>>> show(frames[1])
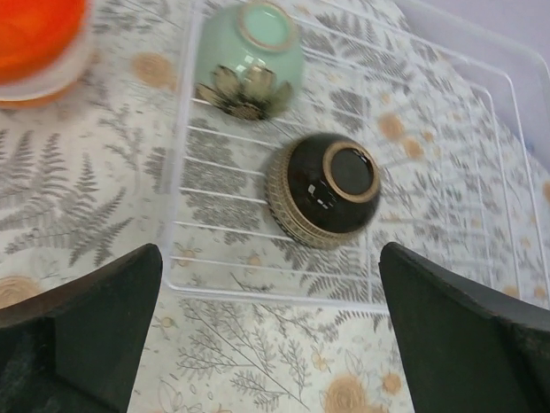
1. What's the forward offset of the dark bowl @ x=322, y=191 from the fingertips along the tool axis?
About 12.9 cm, forward only.
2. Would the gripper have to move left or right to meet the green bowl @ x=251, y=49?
left
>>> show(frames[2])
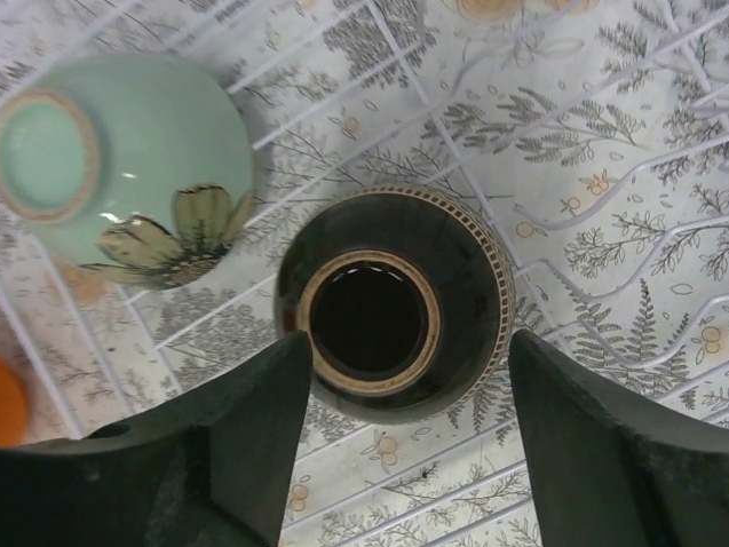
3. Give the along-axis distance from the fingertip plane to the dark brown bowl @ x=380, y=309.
2.6 cm from the fingertips.
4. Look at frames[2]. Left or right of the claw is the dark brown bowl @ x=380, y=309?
Going by the photo, left.
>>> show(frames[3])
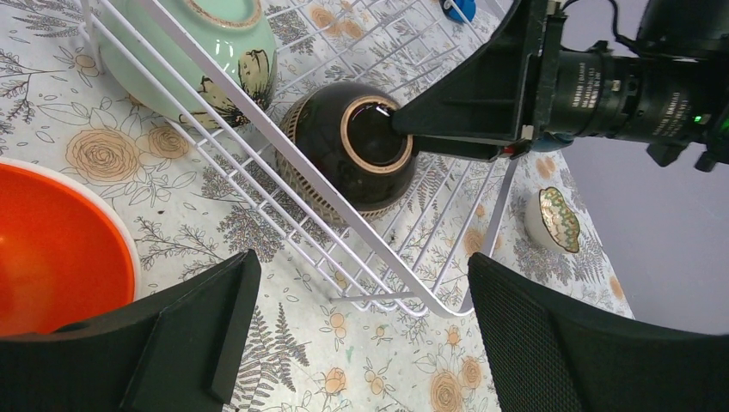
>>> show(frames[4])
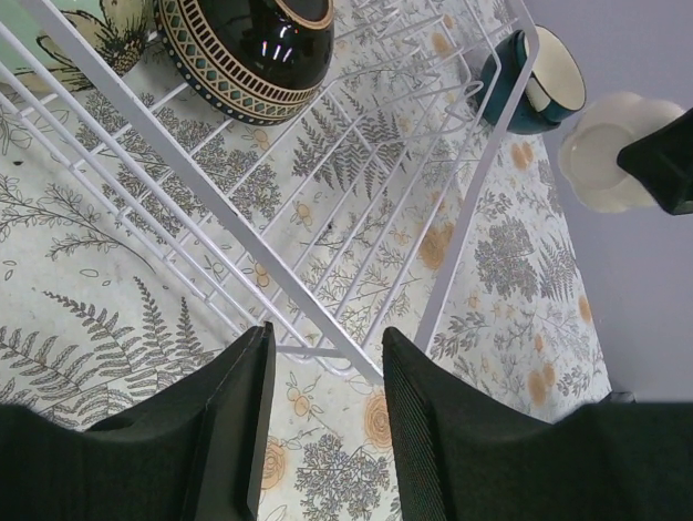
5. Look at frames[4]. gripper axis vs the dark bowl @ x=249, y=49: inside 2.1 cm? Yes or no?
no
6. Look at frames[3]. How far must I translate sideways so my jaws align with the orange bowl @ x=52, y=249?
15.0 cm to the left, approximately.
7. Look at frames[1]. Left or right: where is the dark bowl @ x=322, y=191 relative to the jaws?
The answer is right.
